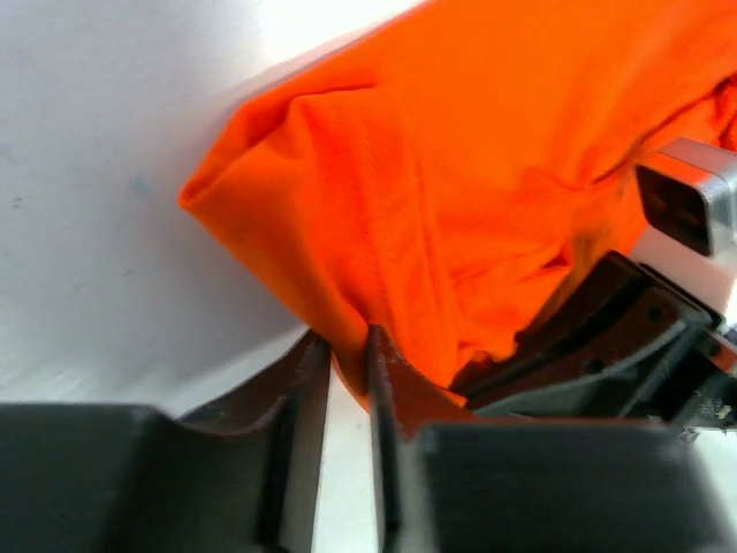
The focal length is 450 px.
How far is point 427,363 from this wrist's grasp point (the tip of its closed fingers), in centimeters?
4.6

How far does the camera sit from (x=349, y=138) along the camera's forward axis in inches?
5.03

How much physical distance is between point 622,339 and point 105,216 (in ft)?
0.650

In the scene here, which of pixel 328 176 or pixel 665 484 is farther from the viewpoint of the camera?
pixel 328 176

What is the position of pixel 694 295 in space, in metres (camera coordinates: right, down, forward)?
(0.146, 0.007, 0.198)

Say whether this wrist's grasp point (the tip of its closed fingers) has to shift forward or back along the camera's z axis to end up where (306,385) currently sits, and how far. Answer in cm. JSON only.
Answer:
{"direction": "back", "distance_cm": 5.4}

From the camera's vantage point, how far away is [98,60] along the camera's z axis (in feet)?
0.294

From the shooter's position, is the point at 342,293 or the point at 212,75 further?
the point at 342,293

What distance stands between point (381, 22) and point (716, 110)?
0.221 meters

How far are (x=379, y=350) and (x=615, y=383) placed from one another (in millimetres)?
142

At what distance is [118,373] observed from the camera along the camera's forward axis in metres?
0.122

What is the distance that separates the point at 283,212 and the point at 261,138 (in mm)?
20

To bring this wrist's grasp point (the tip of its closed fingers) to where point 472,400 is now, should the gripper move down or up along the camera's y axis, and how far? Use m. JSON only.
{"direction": "down", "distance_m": 0.040}

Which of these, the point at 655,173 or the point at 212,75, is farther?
the point at 655,173

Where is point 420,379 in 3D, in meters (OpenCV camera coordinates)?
(0.012, 0.021, 0.097)

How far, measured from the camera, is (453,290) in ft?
0.593

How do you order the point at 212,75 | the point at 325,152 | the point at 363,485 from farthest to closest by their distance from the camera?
the point at 363,485, the point at 325,152, the point at 212,75

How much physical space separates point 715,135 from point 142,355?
0.296 meters

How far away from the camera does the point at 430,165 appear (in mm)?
153

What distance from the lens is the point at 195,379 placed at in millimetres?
138

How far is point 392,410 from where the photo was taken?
7.8 centimetres

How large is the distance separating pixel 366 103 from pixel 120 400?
0.356 feet

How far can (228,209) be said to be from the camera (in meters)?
0.113

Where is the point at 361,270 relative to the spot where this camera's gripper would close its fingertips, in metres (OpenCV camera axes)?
(0.004, -0.021, -0.004)

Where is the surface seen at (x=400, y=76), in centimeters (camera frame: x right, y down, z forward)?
(1.0, -6.0, 13.3)

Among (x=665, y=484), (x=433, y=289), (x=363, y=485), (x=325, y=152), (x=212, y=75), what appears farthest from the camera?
(x=363, y=485)

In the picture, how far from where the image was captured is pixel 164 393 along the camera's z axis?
133 mm
